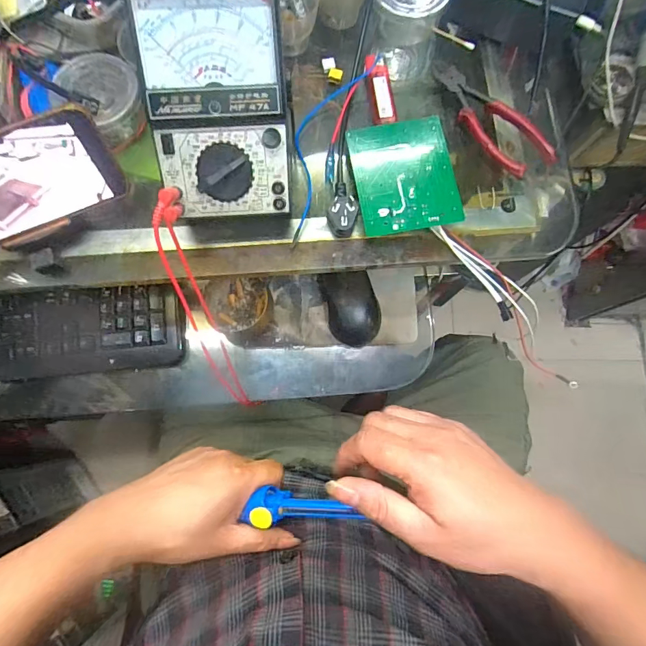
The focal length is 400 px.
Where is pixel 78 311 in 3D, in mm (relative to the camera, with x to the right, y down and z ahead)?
(-290, -13, 476)

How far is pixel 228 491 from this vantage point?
0.322m

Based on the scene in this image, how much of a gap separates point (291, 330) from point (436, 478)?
0.914 feet

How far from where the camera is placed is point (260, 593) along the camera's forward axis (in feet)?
1.025

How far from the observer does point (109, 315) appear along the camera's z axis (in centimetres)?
47.5

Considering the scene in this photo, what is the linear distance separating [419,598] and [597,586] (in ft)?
0.465

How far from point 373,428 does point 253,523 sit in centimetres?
13.2

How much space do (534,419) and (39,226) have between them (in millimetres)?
1502

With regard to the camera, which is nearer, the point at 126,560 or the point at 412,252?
the point at 126,560

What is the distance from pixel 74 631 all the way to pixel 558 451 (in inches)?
56.91

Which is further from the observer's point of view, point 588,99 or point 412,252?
point 588,99

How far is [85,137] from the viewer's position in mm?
335

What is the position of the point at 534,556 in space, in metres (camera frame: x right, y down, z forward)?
(0.134, 0.147, 0.254)

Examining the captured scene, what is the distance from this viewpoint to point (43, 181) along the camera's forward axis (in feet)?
1.128

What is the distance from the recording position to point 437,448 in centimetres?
26.5

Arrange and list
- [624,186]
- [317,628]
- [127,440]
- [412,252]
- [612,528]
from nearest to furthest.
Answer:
[317,628], [412,252], [624,186], [127,440], [612,528]

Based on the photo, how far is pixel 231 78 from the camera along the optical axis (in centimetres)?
31.7

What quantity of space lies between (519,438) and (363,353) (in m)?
0.286

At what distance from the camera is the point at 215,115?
319 mm

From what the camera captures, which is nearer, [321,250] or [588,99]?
[321,250]

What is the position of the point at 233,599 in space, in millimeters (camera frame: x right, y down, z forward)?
(-70, 215, 313)

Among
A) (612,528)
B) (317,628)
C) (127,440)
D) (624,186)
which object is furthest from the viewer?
(612,528)

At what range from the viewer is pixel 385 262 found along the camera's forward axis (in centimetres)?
38.9
